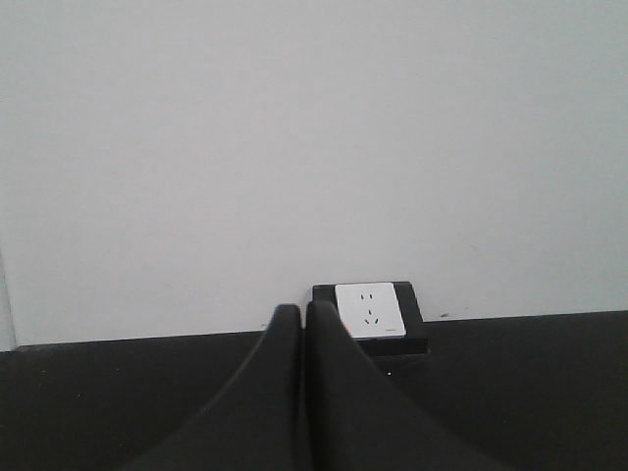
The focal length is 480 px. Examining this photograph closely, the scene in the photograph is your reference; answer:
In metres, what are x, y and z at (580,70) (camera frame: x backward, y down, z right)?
(-0.677, -0.202, 0.385)

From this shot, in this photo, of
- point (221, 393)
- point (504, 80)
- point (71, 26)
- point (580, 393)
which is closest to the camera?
point (221, 393)

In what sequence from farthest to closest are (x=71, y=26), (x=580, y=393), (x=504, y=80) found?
(x=504, y=80) > (x=71, y=26) > (x=580, y=393)

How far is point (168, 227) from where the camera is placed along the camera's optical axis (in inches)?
26.91

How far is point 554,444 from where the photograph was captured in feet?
1.587

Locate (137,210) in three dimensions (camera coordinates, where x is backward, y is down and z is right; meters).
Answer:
(-0.674, -0.006, -0.232)

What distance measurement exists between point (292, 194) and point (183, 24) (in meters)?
0.265

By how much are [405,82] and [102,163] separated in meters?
0.426

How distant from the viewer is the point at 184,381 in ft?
1.981

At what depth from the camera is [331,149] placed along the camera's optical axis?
676mm

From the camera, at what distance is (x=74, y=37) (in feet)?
2.025

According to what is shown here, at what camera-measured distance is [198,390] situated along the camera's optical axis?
584mm

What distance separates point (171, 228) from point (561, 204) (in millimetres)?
576

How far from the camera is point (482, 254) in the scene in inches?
29.02

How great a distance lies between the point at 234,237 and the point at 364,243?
193 mm

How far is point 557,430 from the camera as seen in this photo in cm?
50.5

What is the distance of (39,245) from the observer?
67.3cm

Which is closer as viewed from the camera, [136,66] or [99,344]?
[136,66]

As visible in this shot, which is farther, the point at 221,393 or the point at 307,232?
the point at 307,232

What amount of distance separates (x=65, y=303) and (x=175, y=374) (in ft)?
0.680

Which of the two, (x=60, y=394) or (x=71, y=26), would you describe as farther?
(x=71, y=26)

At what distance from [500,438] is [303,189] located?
383 millimetres

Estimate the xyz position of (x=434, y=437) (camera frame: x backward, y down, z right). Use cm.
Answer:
(-6.4, 2.9, 1.7)
